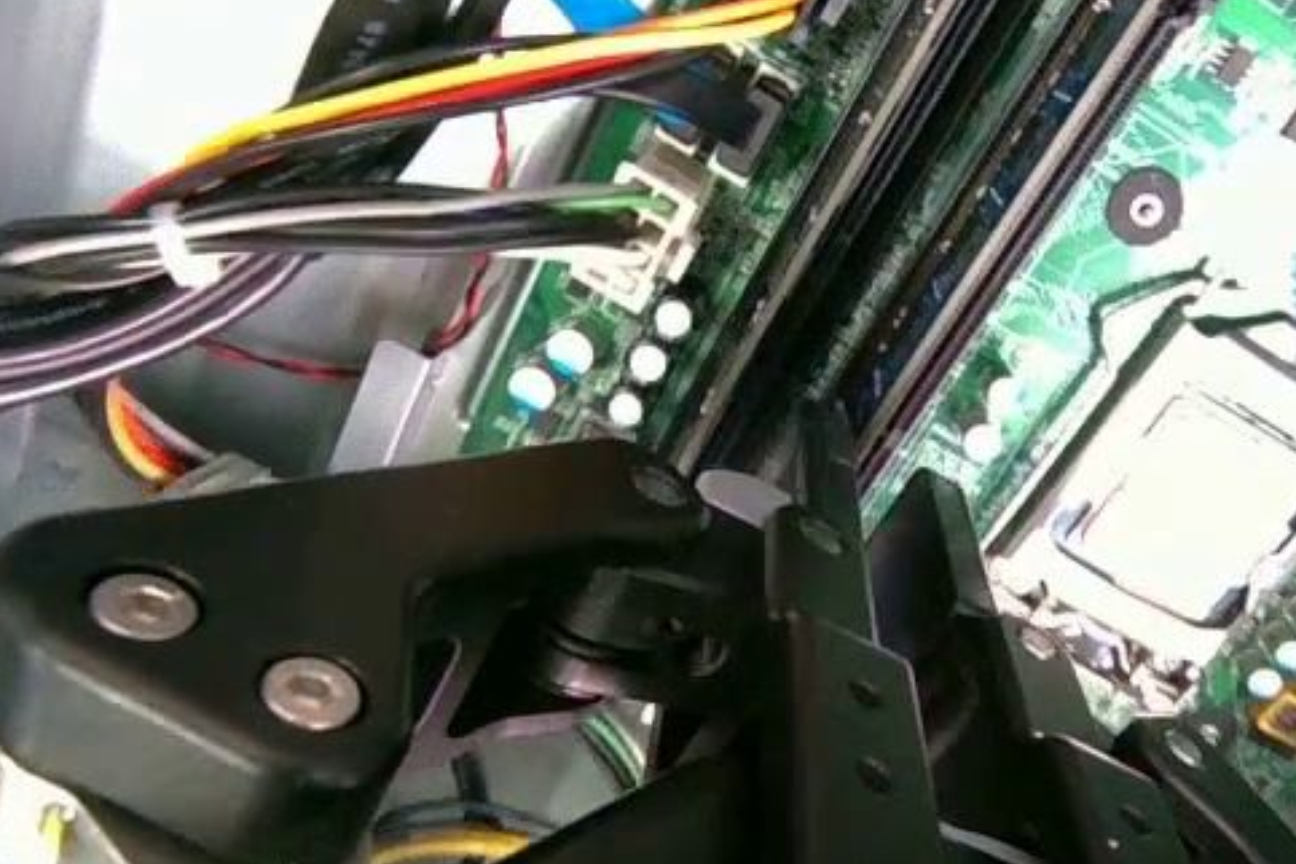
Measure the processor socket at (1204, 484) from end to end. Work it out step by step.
Actual size ≈ 5.5 cm
Endpoints: (1101, 624), (1291, 368)
Size in pixels = √((1291 - 1101)² + (624 - 368)²) = 319 px
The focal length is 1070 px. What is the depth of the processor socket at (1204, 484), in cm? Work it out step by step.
Depth = focal length × actual size / size in pixels = 1070 × 5.5 / 319 = 18.4 cm
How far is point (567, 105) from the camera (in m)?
0.174
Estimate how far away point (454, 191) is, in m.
0.131
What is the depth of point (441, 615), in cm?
8.7
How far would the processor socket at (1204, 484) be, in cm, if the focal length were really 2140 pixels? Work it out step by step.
Depth = focal length × actual size / size in pixels = 2140 × 5.5 / 319 = 36.9 cm
